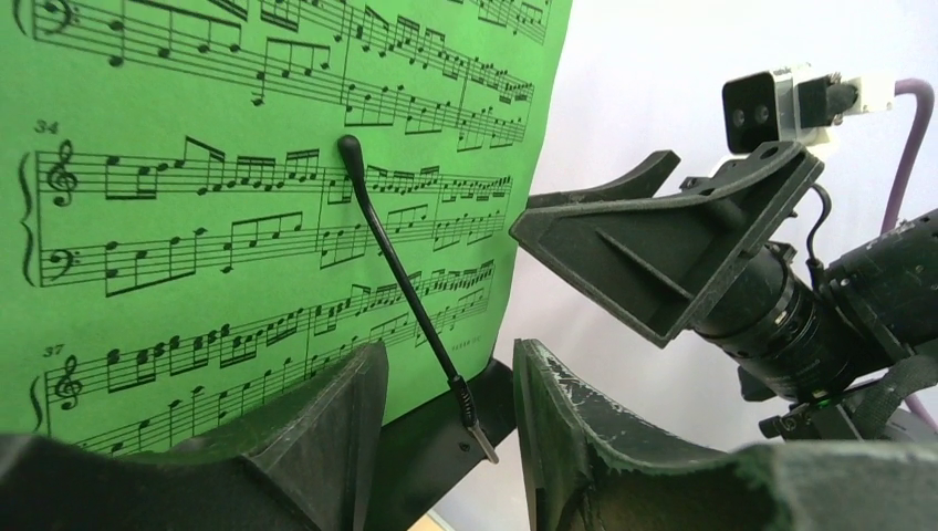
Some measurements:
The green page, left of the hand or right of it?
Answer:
The green page lies to the gripper's left.
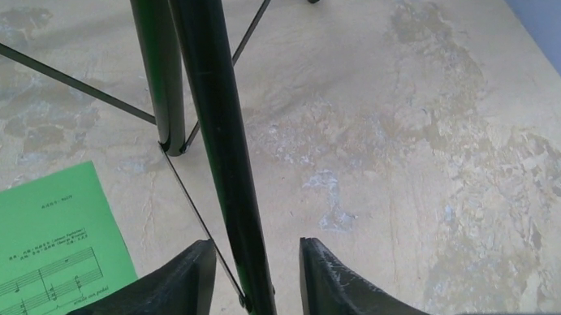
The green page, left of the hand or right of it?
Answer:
The green page lies to the gripper's left.
